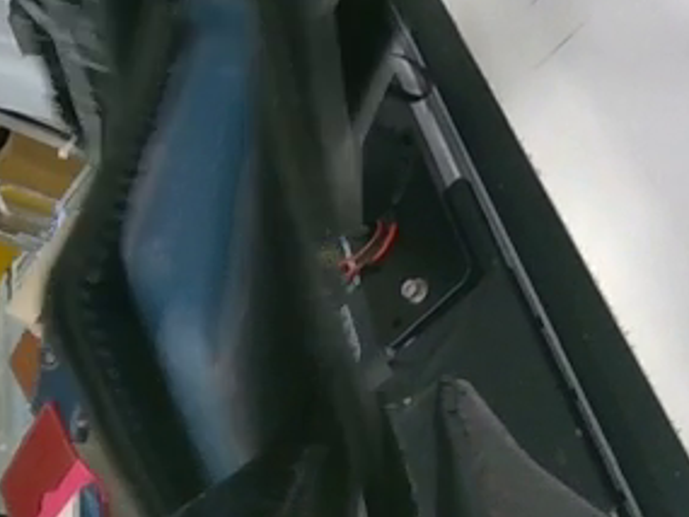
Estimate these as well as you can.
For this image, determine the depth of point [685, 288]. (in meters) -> The camera is 0.384 m from point [685, 288].
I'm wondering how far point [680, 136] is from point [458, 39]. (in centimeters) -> 17.8 cm
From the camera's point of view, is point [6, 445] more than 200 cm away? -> nope
